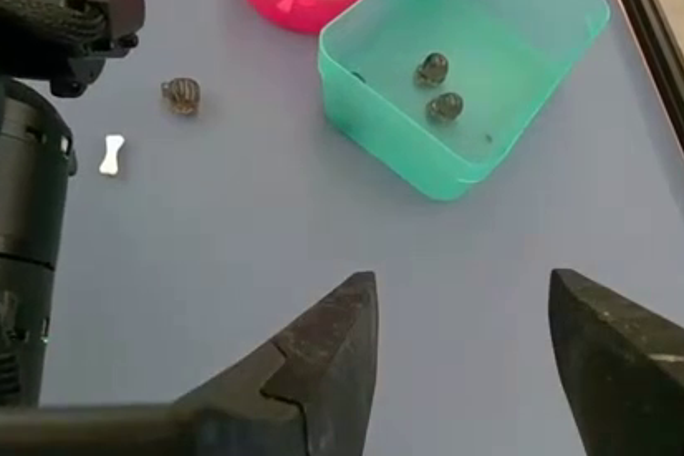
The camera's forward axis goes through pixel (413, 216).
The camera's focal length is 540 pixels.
Operator: What translation, in cm, carries the fingertip point onto the white bone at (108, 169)? Express it along the camera axes: x right, y up, z backward.
Robot: [-18.3, 4.2, -19.5]
